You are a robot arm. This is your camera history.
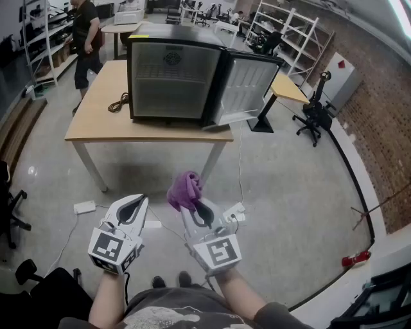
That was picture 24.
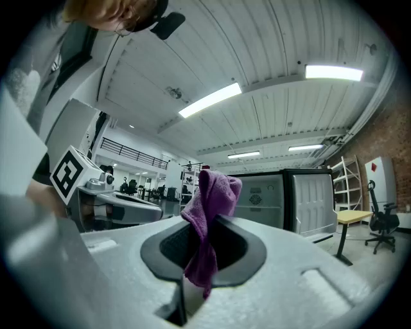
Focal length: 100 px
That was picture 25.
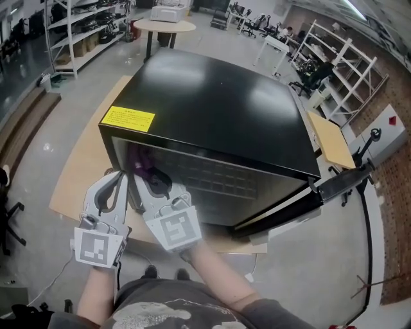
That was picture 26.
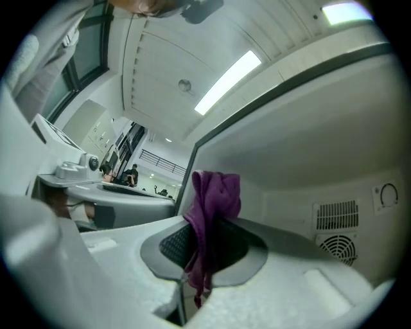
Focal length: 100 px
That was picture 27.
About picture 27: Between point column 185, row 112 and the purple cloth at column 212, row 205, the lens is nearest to the purple cloth at column 212, row 205.
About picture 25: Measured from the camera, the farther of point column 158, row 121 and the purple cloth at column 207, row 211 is point column 158, row 121.
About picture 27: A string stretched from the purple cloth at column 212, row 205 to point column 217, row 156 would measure 7cm.
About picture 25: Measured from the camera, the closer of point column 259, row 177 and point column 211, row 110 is point column 259, row 177.
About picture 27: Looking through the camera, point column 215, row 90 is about 114cm away.
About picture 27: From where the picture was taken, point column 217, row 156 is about 14cm away.
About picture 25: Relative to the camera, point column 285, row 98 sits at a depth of 135cm.
